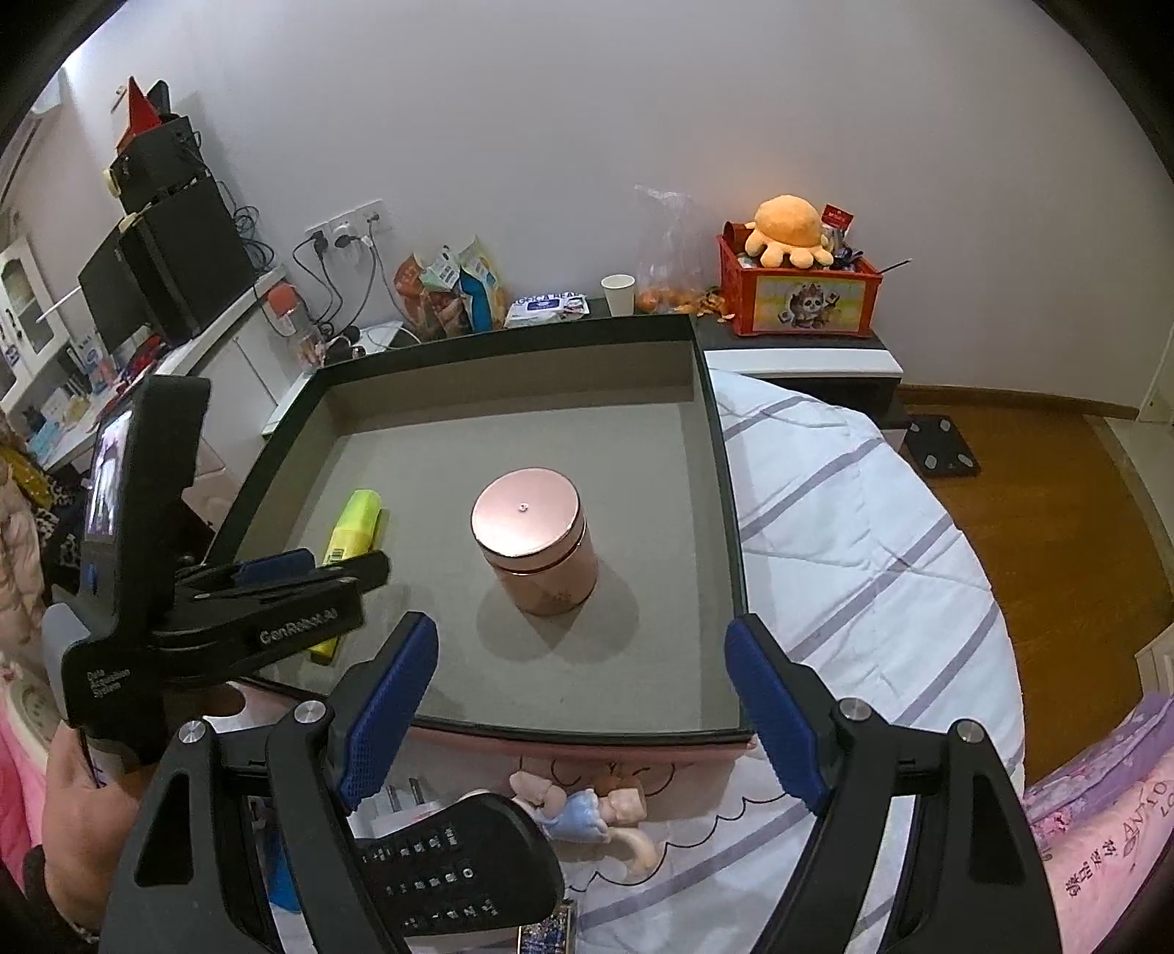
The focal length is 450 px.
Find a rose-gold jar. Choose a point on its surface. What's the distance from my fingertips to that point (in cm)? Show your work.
Where the fingertips would meet: pixel (582, 627), depth ~ 12.9 cm
Rose-gold jar: pixel (532, 534), depth ~ 17.4 cm
Ahead = object depth - fingertip depth = 17.4 - 12.9 = 4.5 cm
Right of the fingertips ~ -1.9 cm
Down from the fingertips ~ -2.4 cm
Total distance = sqrt(ahead**2 + right**2 + down**2) = sqrt(4.5**2 + (-1.9)**2 + (-2.4)**2) = 5.4 cm
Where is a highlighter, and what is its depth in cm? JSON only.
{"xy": [352, 538], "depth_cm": 23.7}
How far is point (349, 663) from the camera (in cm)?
20.6
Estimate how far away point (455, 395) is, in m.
0.310
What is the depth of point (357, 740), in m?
0.066
